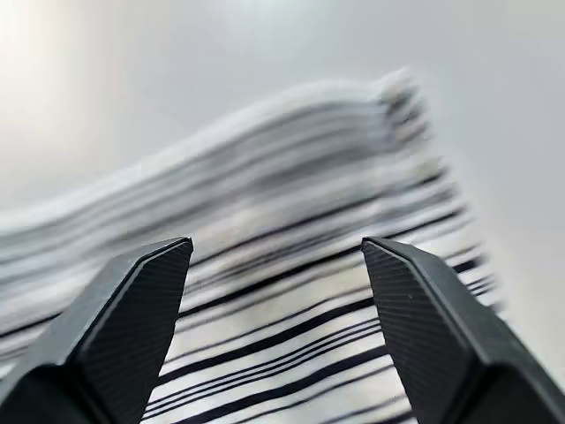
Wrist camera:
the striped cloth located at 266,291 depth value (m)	0.12
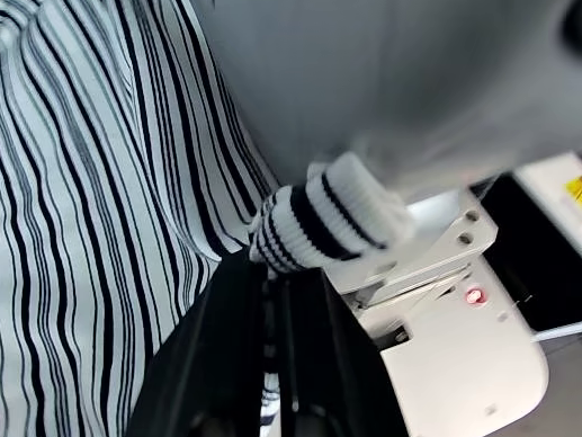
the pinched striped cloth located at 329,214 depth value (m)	0.07
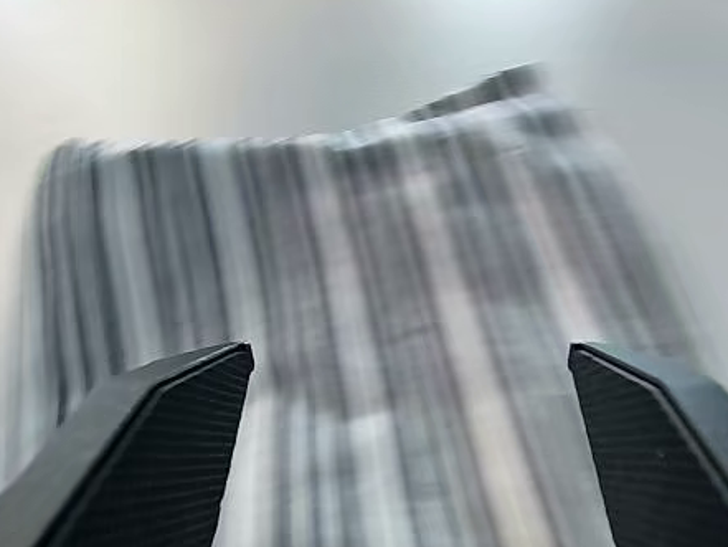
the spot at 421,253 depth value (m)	0.19
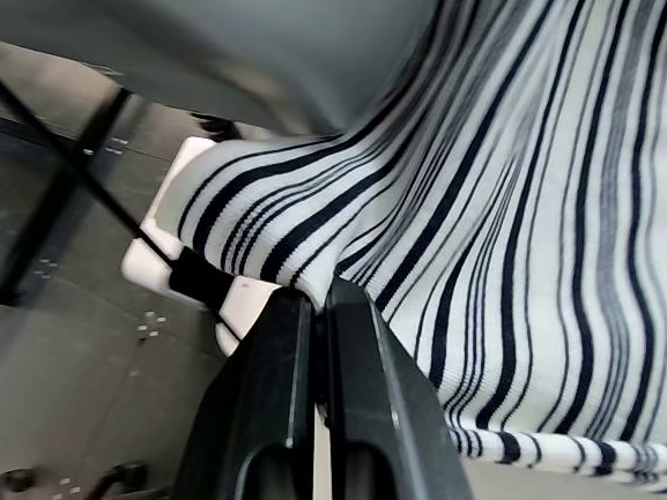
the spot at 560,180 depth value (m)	0.12
